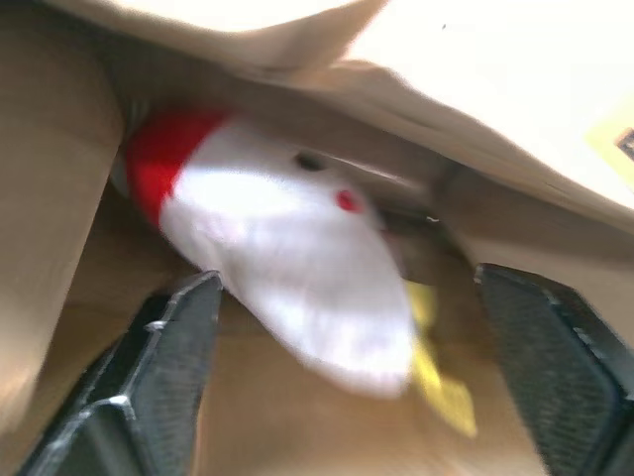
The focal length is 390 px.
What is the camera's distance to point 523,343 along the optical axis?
0.272ft

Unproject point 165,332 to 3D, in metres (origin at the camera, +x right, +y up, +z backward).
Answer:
(-0.027, -0.017, -0.072)

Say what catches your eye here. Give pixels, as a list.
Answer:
- white plush toy [287, 248]

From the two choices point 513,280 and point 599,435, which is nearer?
point 599,435

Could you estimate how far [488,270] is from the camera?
10.1cm

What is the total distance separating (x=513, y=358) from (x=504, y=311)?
0.011 meters

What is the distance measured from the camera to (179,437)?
7.3 cm

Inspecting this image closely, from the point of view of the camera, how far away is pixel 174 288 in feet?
0.270

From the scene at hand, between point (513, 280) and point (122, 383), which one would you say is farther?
point (513, 280)

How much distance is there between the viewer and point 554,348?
71mm

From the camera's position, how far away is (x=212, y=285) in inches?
3.89

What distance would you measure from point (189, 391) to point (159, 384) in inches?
0.48

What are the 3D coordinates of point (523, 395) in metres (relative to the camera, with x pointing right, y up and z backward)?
(0.046, -0.034, -0.084)

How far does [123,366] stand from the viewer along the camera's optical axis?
6.4 centimetres

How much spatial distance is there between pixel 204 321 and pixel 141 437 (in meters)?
0.031

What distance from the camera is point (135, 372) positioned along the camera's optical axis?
63 mm
